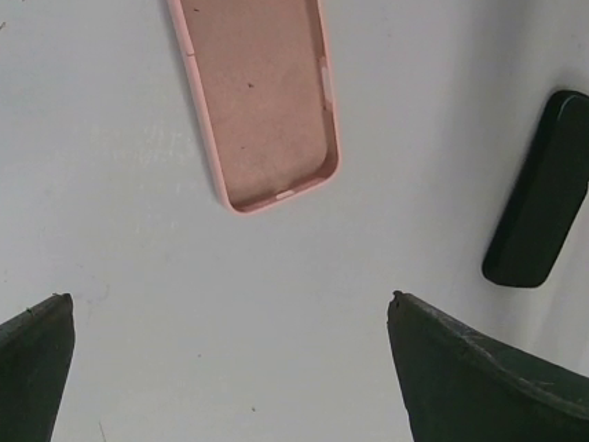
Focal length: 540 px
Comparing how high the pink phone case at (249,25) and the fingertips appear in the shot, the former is higher.
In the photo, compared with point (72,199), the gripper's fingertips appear lower.
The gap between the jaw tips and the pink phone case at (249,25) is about 168 mm.
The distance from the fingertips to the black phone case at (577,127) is 360 mm.
